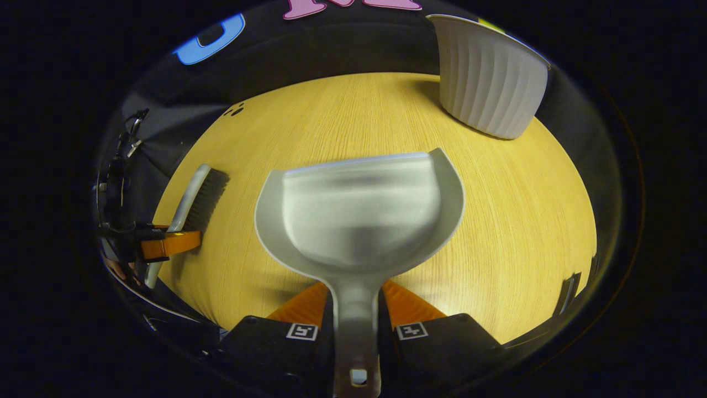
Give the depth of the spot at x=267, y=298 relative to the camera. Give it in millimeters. 165 millimeters.
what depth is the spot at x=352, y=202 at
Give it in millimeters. 176 millimeters.
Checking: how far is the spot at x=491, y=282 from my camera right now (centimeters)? 13.3 centimeters.
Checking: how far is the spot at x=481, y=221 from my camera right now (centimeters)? 16.8 centimeters.
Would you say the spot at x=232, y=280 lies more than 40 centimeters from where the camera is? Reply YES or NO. NO.
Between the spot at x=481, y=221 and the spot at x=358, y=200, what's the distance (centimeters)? 14.9 centimeters.
